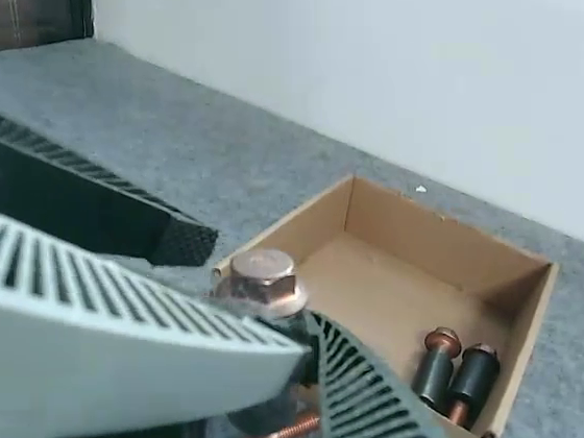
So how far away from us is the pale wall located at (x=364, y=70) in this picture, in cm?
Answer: 47.9 cm.
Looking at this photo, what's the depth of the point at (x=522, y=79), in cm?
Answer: 40.0 cm.
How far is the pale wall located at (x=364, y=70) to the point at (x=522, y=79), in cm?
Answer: 14.9 cm.
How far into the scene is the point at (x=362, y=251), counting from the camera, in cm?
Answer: 35.6 cm.
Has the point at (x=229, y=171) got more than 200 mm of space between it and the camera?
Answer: Yes.
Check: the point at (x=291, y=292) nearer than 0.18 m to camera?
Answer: Yes.
